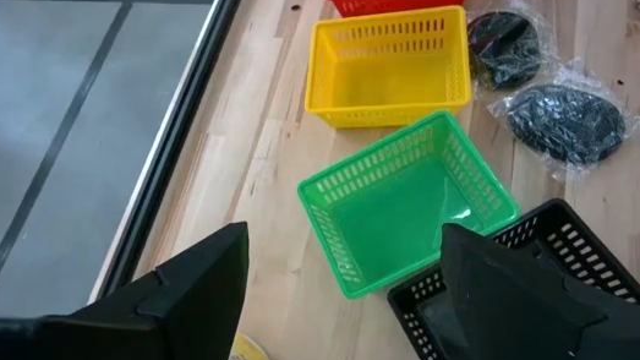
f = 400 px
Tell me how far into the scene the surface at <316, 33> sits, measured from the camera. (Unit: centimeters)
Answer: 41.7 cm
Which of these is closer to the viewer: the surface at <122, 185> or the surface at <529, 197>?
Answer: the surface at <529, 197>
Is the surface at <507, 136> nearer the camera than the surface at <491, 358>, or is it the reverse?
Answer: the surface at <491, 358>
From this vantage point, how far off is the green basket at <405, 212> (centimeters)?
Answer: 38.2 cm
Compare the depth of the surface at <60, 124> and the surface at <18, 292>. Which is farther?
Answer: the surface at <60, 124>
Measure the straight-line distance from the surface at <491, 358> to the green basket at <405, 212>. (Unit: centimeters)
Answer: 30.1 cm
